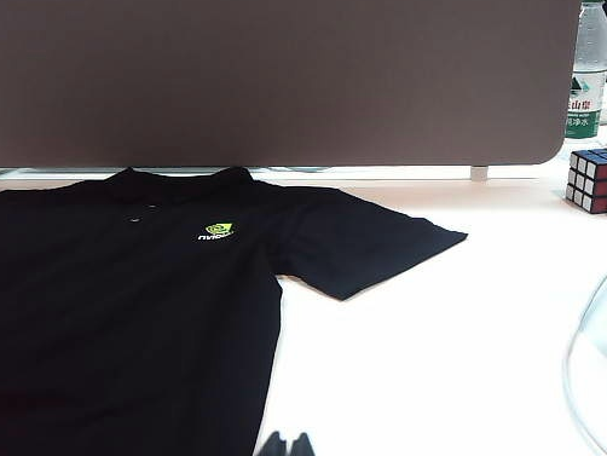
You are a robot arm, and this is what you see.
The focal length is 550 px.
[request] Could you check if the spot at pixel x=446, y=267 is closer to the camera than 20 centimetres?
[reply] no
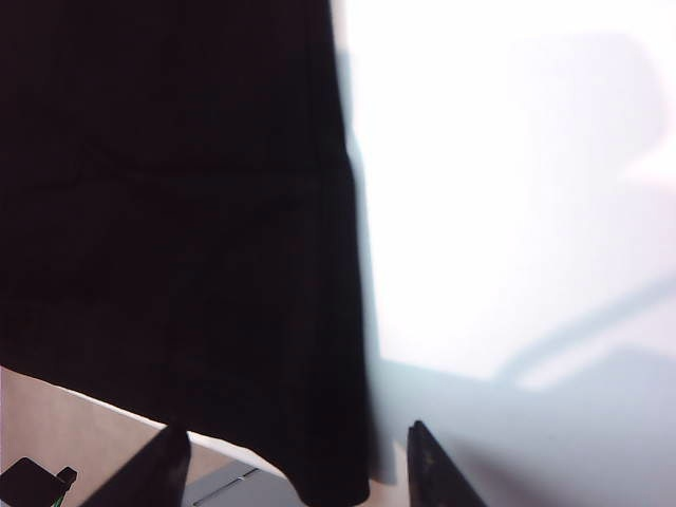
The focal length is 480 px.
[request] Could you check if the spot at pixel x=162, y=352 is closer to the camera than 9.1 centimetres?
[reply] no
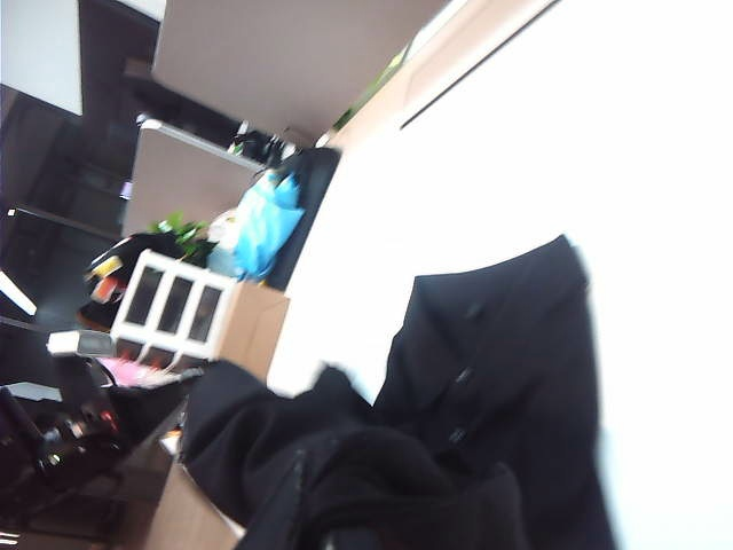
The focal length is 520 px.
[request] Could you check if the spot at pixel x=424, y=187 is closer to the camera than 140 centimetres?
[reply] yes
